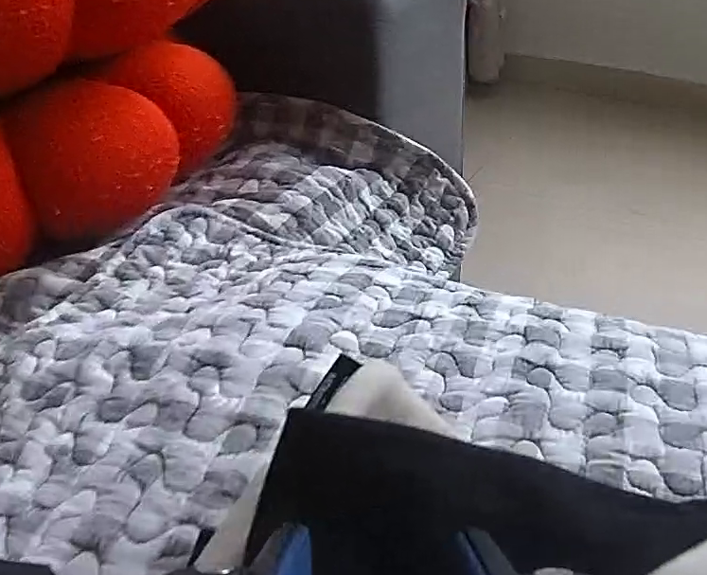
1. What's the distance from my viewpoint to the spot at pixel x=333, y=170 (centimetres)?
52.8 cm
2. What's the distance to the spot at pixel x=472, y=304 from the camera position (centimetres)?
36.1 cm
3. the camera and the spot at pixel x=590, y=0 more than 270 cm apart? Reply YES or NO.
NO
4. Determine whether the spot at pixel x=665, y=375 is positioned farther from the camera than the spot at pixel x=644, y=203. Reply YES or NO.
NO
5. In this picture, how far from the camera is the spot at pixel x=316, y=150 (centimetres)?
57.2 cm
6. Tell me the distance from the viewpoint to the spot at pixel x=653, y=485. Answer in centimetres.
23.9 cm
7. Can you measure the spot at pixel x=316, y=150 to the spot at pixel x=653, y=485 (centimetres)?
40.7 cm
